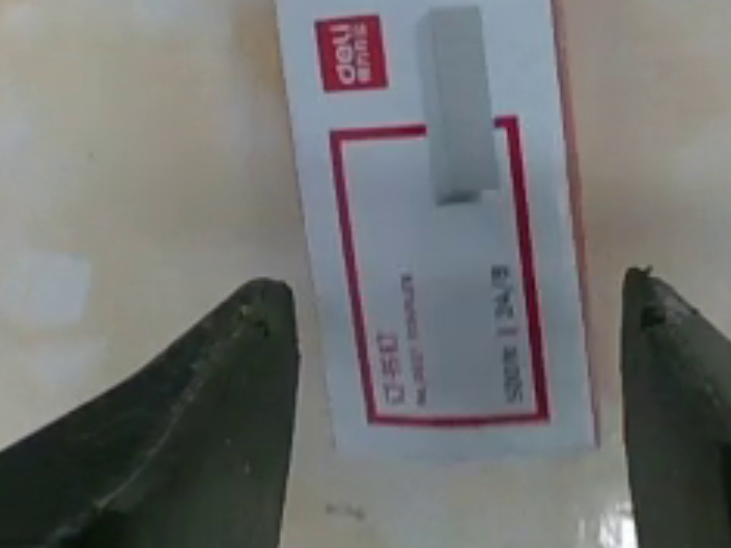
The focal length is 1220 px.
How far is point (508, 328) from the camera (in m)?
0.17
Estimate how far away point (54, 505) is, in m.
0.08
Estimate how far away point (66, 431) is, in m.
0.10
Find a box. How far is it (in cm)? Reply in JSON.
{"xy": [418, 29], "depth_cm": 16.2}
